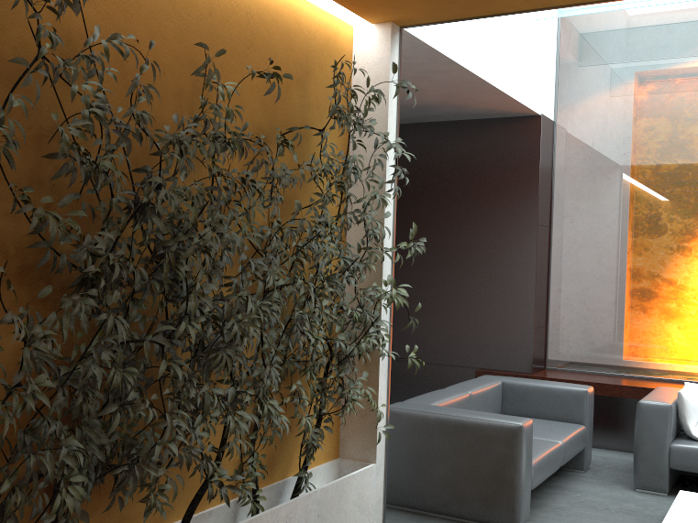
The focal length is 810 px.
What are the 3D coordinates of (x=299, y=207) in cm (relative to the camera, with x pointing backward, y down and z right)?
(-352, -23, -22)

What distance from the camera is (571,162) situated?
7.93 m

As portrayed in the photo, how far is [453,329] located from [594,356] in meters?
1.34

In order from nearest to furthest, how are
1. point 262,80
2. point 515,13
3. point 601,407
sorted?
point 262,80 → point 515,13 → point 601,407

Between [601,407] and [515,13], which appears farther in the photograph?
[601,407]

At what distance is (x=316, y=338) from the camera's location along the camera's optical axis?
4.14 m

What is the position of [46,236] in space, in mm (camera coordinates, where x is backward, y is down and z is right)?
(-2904, -90, -1096)

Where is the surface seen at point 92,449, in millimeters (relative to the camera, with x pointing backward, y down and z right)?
(-2870, 674, -920)

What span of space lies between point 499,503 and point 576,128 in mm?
4264

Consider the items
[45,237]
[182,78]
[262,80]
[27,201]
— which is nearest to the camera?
[27,201]

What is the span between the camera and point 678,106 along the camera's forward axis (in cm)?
749

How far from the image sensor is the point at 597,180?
7815 millimetres

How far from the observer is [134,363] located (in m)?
3.08

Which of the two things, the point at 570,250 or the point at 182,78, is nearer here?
the point at 182,78

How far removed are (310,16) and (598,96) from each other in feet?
13.9

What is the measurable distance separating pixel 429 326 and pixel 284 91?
4.27 m

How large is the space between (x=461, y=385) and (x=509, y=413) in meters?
0.66

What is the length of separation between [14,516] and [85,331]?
2.03ft

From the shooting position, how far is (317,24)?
454cm

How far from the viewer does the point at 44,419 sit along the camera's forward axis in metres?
2.45

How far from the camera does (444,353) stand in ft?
26.2

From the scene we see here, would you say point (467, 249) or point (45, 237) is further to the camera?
point (467, 249)

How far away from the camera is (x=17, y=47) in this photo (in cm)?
278
